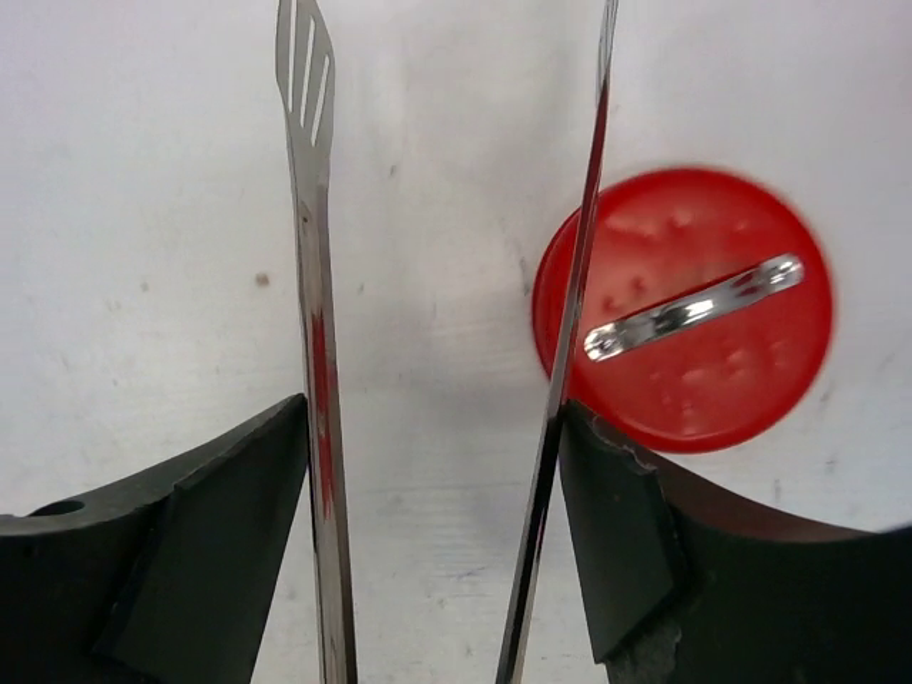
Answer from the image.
Judging by the image, how wide do you think the red lid is? A rough figure will do. Reply in plain English. Answer: I'd put it at 9 centimeters.
Depth of the red lid from the viewer? A rough figure will do. Reply in plain English. Answer: The red lid sits about 20 centimeters away.
What distance is the small metal handle from the camera at? A rough figure will do. Reply in plain English. Answer: Roughly 19 centimeters.
